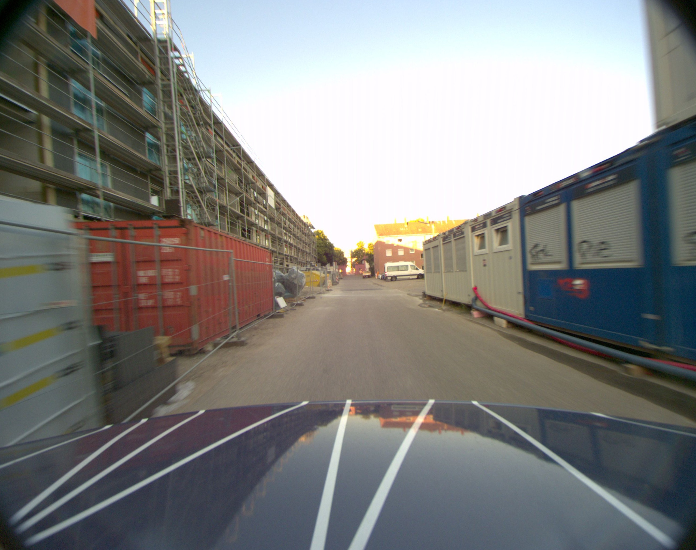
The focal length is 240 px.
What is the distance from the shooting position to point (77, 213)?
28.6 feet

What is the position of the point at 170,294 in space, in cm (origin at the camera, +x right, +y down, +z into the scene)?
(-342, 32, 467)

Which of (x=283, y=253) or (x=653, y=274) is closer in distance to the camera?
(x=653, y=274)

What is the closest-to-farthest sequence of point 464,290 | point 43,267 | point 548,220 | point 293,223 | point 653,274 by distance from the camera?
point 43,267 < point 653,274 < point 548,220 < point 464,290 < point 293,223

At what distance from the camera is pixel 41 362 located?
6.06 ft

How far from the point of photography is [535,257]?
5.15 meters

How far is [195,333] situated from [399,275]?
31221mm

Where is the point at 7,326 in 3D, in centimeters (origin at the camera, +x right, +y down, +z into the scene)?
(-235, 34, 168)

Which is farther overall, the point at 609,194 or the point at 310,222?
the point at 310,222

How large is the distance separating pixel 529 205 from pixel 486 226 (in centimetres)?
166

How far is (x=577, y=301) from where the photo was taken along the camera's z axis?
4.25 m

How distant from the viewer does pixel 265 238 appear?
95.0 ft

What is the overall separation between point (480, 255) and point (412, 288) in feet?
48.0

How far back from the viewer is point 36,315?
183 centimetres

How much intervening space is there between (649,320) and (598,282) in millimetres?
832

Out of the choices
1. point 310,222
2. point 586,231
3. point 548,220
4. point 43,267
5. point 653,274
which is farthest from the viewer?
point 310,222

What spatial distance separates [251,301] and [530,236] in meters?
7.70

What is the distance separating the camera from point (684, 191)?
283 cm

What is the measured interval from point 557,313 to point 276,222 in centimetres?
3188

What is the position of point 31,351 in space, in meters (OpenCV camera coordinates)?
(-2.33, 0.54, 1.79)

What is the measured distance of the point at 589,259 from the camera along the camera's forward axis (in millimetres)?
4008

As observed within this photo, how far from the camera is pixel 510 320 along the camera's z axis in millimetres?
6017

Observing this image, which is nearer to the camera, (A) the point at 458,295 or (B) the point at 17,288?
(B) the point at 17,288
